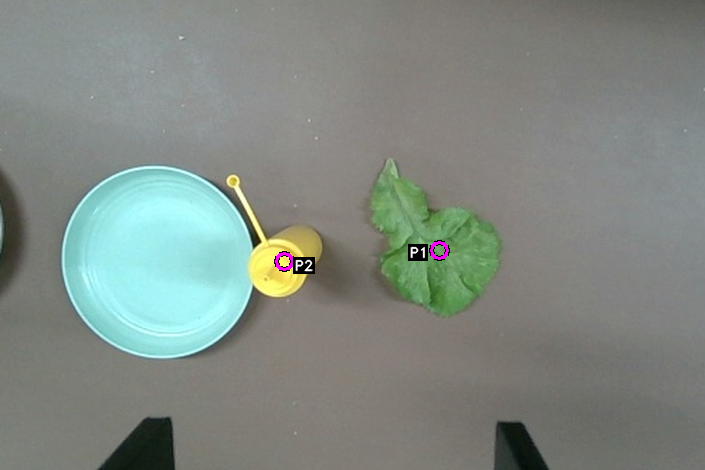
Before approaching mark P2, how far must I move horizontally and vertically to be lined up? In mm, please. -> left 58, up 7
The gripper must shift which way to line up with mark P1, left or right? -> right
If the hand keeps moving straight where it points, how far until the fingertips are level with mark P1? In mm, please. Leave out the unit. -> 406
